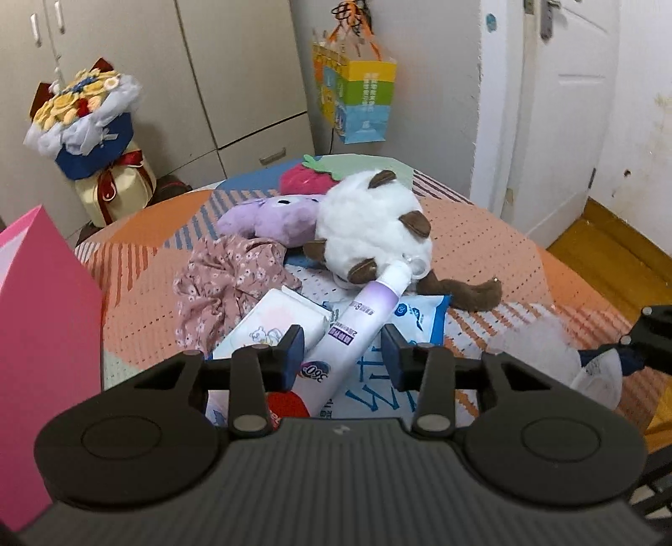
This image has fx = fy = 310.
[INFO] direct distance the purple tube @ (357,332)–the surface at (92,253): 14.1 inches
[INFO] camera depth of the tissue pack @ (276,324): 6.7 inches
[INFO] nearer to lens (the surface at (542,305) / the purple tube @ (357,332)): the purple tube @ (357,332)
[INFO] the white plush @ (374,227) z-depth: 7.1 inches
[INFO] lens-to-surface at (92,253) distance: 12.1 inches
[INFO] the surface at (290,38)/the surface at (427,303) closer to camera: the surface at (427,303)
[INFO] closer: the surface at (245,118) or the surface at (252,502): the surface at (252,502)
[INFO] the surface at (535,235) z-depth: 35.1 inches
